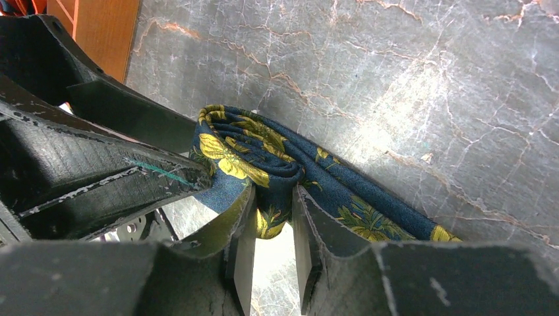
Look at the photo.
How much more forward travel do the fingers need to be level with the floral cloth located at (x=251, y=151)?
~0.017 m
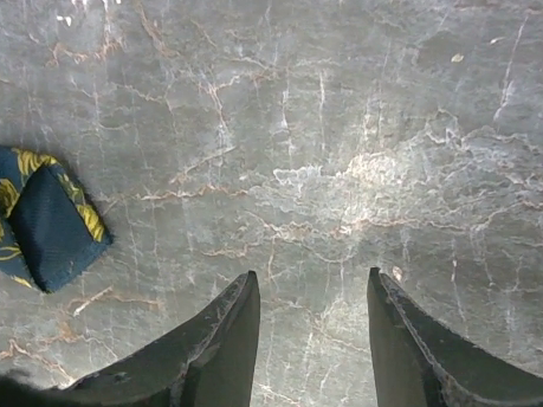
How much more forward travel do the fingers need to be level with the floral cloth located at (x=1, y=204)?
~0.089 m
